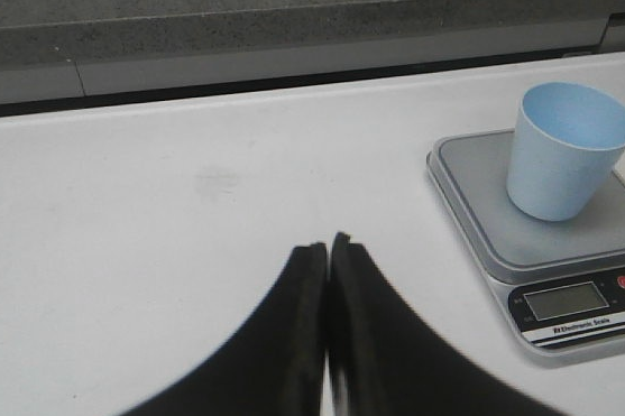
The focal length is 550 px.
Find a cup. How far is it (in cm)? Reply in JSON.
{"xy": [575, 130], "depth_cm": 40.7}
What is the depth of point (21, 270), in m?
0.415
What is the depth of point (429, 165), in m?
0.487
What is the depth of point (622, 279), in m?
0.398
